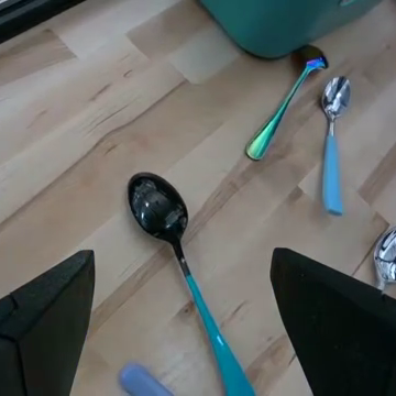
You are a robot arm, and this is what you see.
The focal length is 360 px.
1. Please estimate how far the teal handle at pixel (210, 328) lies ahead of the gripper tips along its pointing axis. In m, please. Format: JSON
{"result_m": 0.12}
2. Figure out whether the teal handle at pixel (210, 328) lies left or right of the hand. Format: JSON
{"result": "right"}
